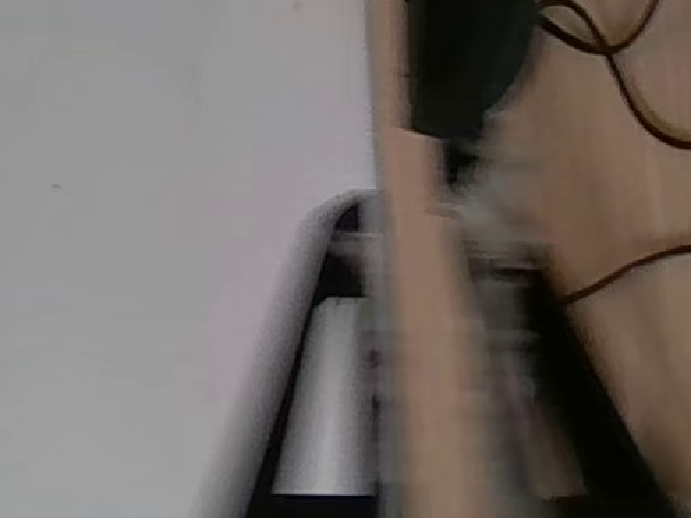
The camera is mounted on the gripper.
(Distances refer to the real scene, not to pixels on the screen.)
Straight-line distance, the point at [234, 354] to the point at [287, 123]: 12.7 cm.
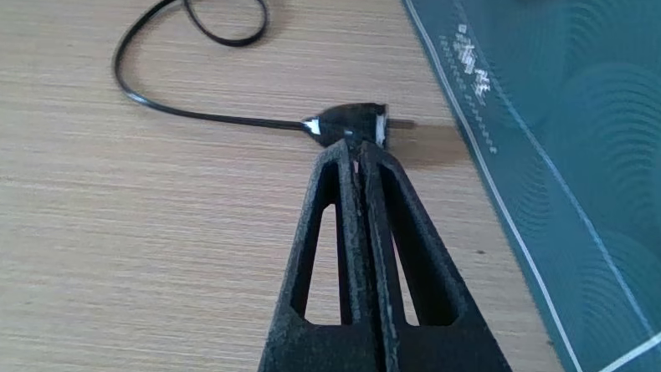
Straight-line distance, the point at [259, 120] to the point at [132, 138]: 6.9 cm.
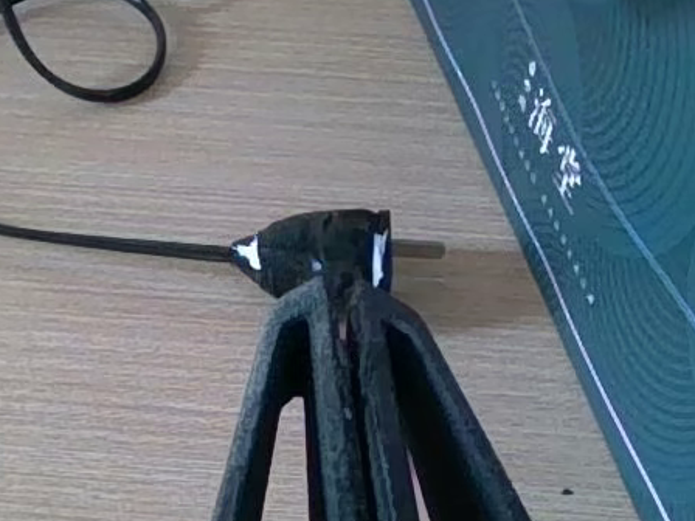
Straight-line distance, the point at [467, 73] to the point at [82, 374]: 15.3 cm.
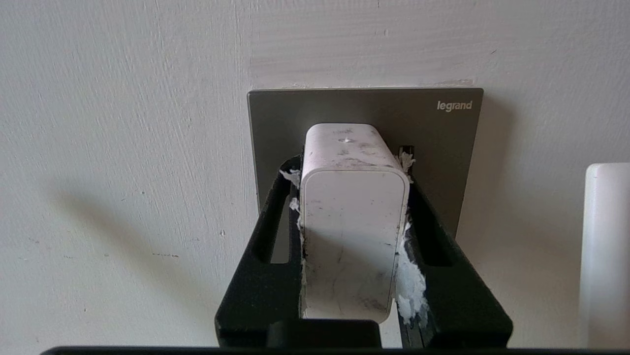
Straight-line distance, the point at [541, 317] to the point at [343, 243]: 14.8 cm.
